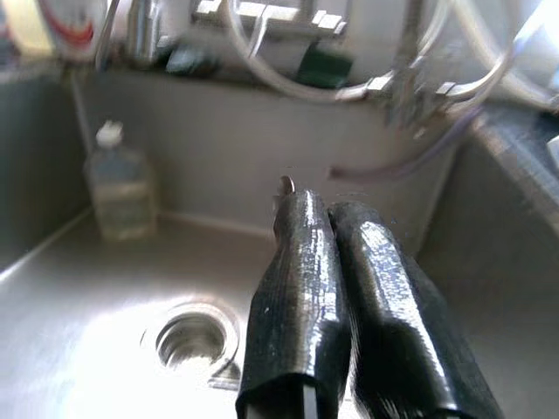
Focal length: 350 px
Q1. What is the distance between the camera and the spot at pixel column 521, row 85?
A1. The z-distance from the camera to the spot at pixel column 521, row 85 is 14.0 inches.

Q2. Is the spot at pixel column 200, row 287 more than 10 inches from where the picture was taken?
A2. Yes

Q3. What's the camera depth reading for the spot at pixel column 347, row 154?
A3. The image puts the spot at pixel column 347, row 154 at a depth of 17.5 inches.

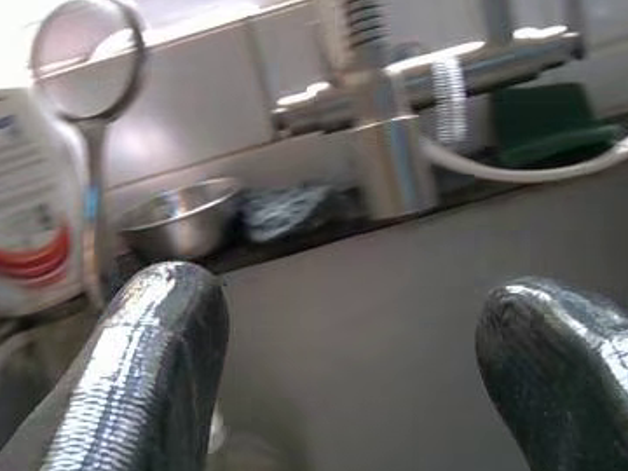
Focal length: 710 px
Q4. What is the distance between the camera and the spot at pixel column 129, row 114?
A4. The z-distance from the camera to the spot at pixel column 129, row 114 is 17.3 inches.

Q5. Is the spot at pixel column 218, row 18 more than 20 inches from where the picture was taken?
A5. No

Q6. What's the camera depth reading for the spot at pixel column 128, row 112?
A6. The image puts the spot at pixel column 128, row 112 at a depth of 17.3 inches.

